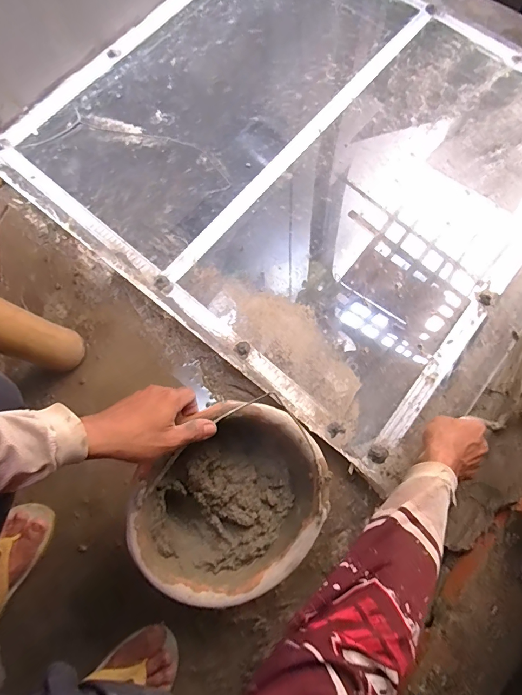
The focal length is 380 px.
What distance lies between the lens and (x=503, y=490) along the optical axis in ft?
1.728

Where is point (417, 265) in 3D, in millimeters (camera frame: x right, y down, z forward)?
(305, -161, 717)

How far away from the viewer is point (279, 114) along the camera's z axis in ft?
2.716

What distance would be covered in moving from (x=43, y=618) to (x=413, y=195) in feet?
3.249

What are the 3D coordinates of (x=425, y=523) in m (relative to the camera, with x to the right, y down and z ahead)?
(0.180, 0.188, 0.408)

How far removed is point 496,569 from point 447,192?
0.690 m

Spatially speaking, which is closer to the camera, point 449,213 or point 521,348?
point 521,348

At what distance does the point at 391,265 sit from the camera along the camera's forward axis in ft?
2.376

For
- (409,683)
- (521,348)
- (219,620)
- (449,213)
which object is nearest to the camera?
(409,683)

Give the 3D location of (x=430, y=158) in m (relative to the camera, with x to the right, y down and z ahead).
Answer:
(0.366, -0.408, 0.788)

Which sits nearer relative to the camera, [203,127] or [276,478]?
[276,478]

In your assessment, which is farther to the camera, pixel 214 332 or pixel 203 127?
pixel 203 127

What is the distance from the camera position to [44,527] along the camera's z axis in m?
0.641

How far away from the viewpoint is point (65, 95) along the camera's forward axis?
2.941 feet

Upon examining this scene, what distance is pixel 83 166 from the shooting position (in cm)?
81.9

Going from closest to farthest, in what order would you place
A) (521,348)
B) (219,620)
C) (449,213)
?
1. (219,620)
2. (521,348)
3. (449,213)

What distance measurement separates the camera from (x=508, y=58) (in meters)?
0.833

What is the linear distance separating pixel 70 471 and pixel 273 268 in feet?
1.651

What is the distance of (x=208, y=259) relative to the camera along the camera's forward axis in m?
0.752

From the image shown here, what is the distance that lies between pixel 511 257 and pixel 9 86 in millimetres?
1056

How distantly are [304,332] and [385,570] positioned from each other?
42.7cm

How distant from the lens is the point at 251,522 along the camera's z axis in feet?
1.778

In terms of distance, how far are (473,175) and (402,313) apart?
0.351m
